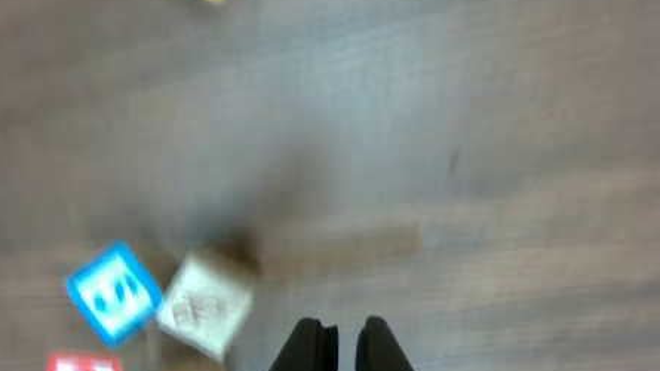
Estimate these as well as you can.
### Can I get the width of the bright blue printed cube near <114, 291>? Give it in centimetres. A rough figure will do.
roughly 3 centimetres

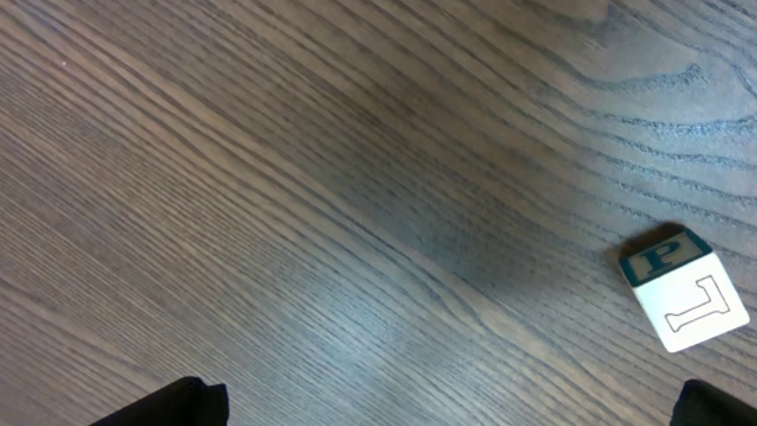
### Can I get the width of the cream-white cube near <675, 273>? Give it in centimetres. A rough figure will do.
roughly 3 centimetres

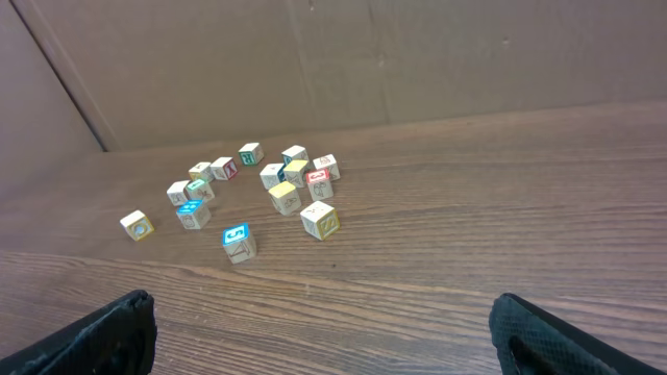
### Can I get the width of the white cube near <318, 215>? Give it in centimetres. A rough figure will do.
roughly 4 centimetres

